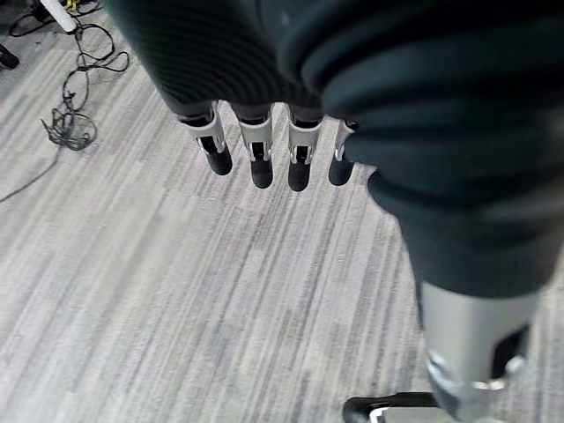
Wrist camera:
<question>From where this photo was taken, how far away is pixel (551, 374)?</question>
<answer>Roughly 432 mm.</answer>
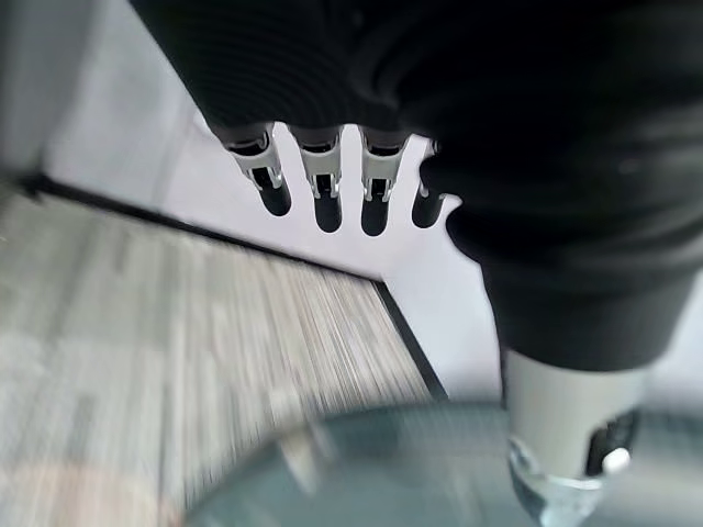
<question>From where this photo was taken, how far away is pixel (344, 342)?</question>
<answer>Roughly 967 mm.</answer>
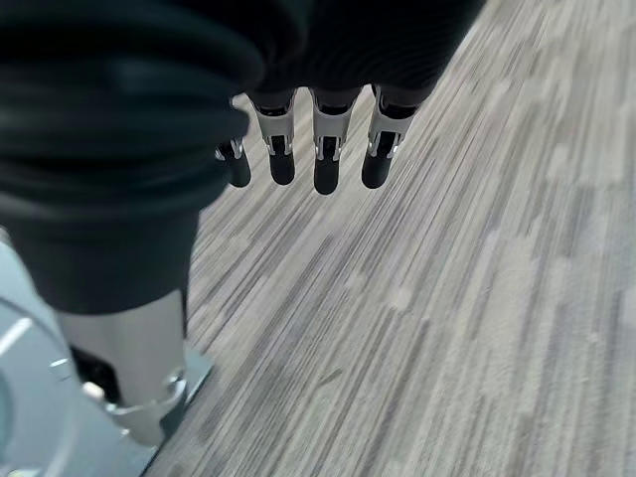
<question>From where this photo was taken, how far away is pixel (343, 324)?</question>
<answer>Roughly 645 mm.</answer>
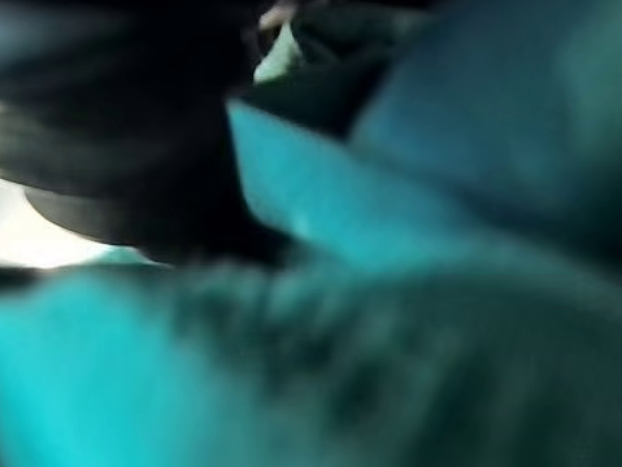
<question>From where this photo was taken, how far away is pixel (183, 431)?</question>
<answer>Roughly 38 mm.</answer>
